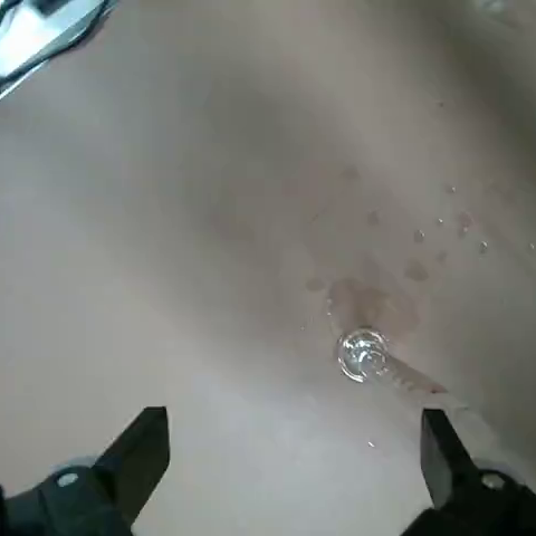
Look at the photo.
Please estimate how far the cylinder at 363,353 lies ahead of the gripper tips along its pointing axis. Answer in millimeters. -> roughly 299 mm
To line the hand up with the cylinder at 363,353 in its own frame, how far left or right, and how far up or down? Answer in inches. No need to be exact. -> right: 2 in, then down: 3 in
